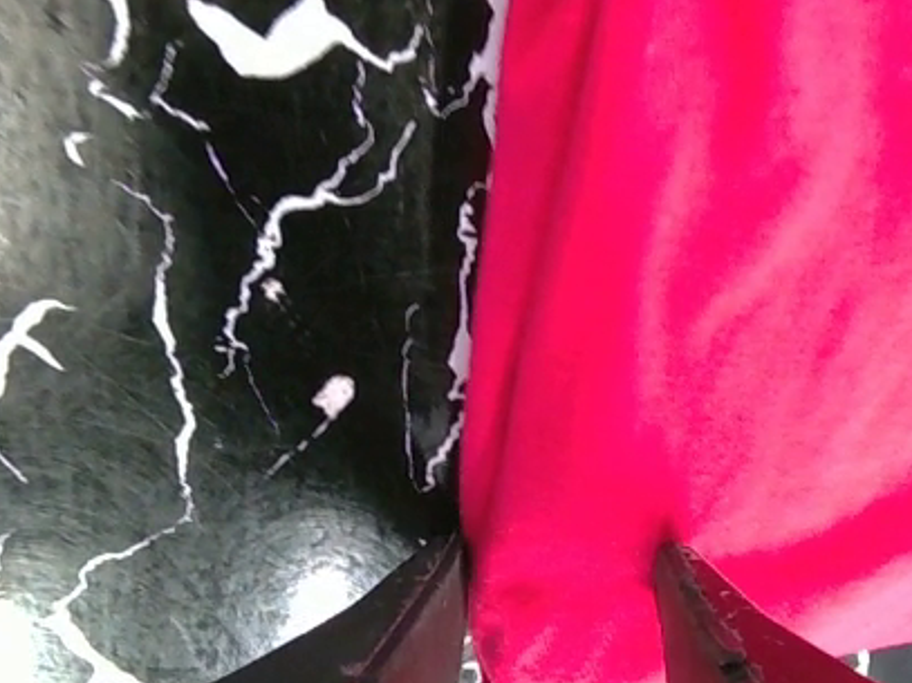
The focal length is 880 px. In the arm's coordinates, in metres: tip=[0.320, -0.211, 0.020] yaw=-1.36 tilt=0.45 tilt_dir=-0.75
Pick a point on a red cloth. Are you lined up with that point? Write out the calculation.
Red cloth: pixel (883, 283)
Spot straight below the gripper: (559, 560)
Offset right in the image ≈ 0.052 m
Offset up in the image ≈ 0.045 m
Image right, in the arm's axes = (cos(yaw), sin(yaw)) = (cos(-1.36), sin(-1.36)) = (0.209, -0.978)
Image up, in the arm's axes = (-sin(yaw), cos(yaw)) = (0.978, 0.209)
Move = offset right × image right + offset up × image up = 0.052 × (0.209, -0.978) + 0.045 × (0.978, 0.209) = (0.055, -0.041) m
Goal = tip + move = (0.320, -0.211) + (0.055, -0.041) = (0.375, -0.252) m
Distance to move = √(0.055² + (-0.041)²) = 0.069 m
Lined up (within 0.02 m)? 0.069 ≥ 0.02, so no
